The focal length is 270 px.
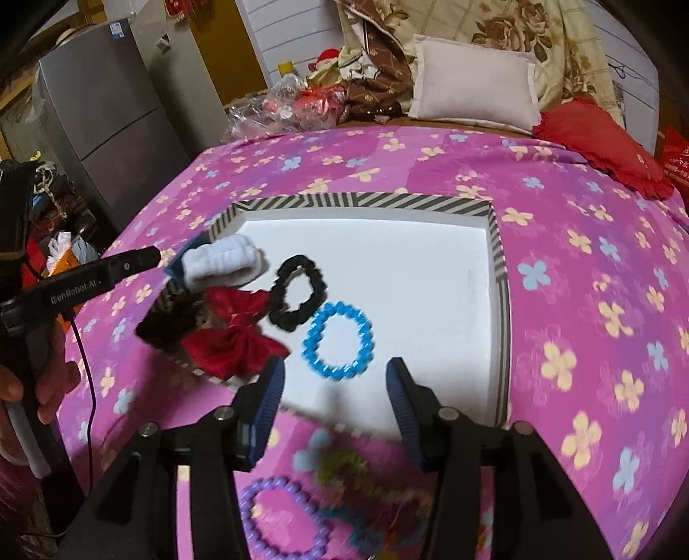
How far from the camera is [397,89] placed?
59.5 cm

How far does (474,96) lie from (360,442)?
829 mm

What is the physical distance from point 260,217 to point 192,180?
42.2 centimetres

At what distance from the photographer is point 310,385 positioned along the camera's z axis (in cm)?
18.9

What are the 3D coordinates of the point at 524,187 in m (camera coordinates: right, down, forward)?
(0.272, -0.152, 0.276)

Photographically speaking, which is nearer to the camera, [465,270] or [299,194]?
[465,270]

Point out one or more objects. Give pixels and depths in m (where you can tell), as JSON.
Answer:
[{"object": "red cushion", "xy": [603, 146]}, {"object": "purple beaded ring", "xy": [280, 521]}, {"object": "striped tray", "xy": [499, 258], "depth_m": 0.181}, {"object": "bed", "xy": [581, 301]}, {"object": "white pillow", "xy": [473, 86]}]

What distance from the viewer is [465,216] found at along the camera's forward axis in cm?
24.0

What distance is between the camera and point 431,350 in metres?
0.182

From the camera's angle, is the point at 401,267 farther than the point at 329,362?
Yes

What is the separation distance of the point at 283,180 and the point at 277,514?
1.528ft

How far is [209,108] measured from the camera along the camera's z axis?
1.137 m

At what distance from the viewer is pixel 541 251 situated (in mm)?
208

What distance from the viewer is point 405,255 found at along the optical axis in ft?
0.806

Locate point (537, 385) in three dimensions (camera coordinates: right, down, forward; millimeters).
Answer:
(149, 66, 140)

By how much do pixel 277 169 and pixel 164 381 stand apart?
1.403 ft

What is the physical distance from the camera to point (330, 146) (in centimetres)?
49.9

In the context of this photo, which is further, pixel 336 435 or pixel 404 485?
pixel 336 435
